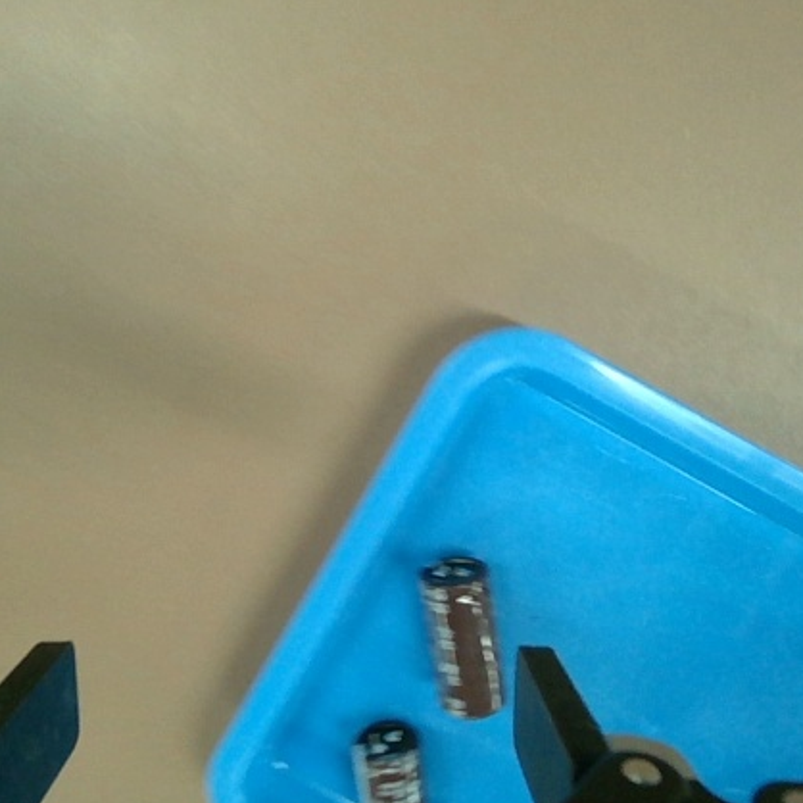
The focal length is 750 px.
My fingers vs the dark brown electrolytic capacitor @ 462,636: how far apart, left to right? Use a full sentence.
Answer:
For the fingers to line up with the dark brown electrolytic capacitor @ 462,636, the hand should shift 5.8 centimetres right.
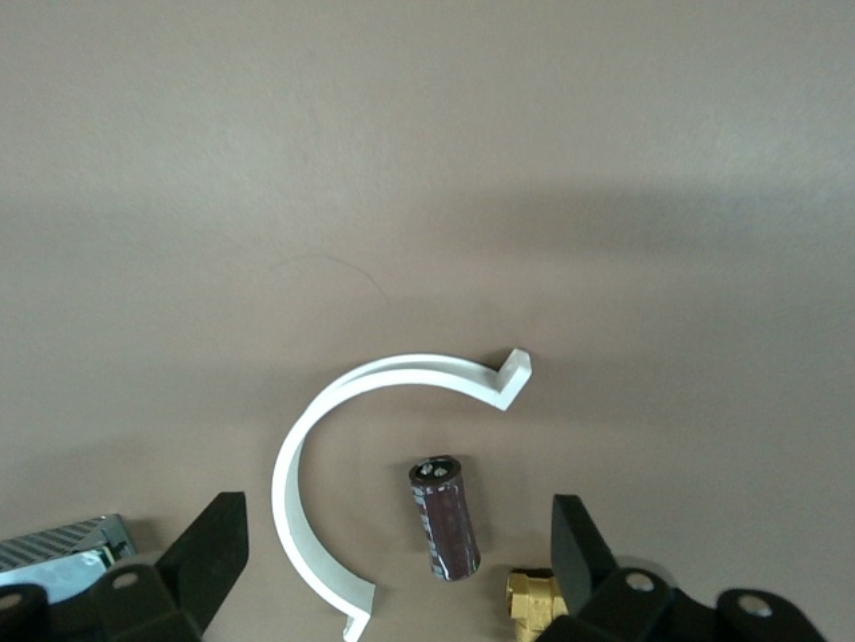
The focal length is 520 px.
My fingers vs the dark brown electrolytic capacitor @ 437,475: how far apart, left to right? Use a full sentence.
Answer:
For the fingers to line up with the dark brown electrolytic capacitor @ 437,475, the hand should shift 1.3 centimetres right.
